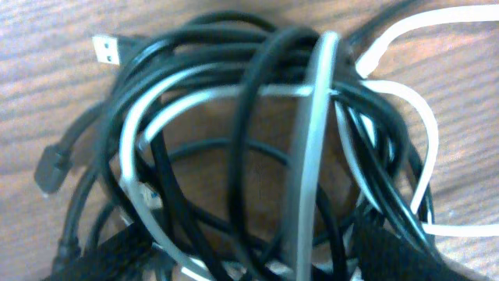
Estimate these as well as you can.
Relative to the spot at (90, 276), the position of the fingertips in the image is higher.
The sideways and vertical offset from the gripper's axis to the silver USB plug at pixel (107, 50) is 7.3 cm left and 5.7 cm up.
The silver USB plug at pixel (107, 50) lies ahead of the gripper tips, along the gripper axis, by 6.5 cm.
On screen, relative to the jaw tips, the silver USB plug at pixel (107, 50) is higher.
